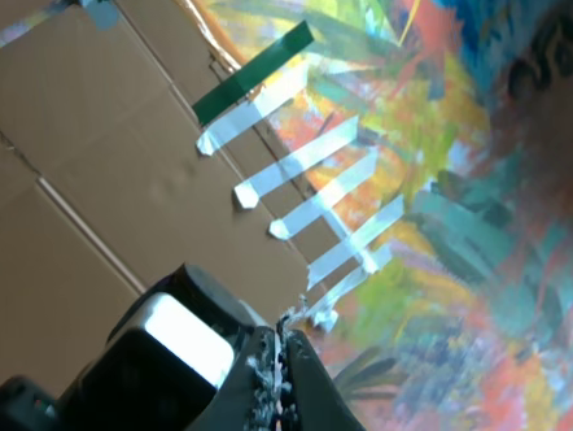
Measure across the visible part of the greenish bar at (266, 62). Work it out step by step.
True span ≈ 32.0 cm
Edge pixels: (197, 116), (309, 29)
Span in pixels = √((309 − 197)² + (116 − 29)²) = 142 px
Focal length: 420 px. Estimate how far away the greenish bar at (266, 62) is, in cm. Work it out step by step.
Distance from the camera = focal length × true span / span in pixels = 420 × 32.0 / 142 = 94.6 cm
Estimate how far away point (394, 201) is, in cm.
106.1
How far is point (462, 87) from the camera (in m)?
1.099
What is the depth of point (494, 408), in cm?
127.0
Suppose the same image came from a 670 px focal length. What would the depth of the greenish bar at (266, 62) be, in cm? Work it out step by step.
Distance from the camera = focal length × true span / span in pixels = 670 × 32.0 / 142 = 151.0 cm
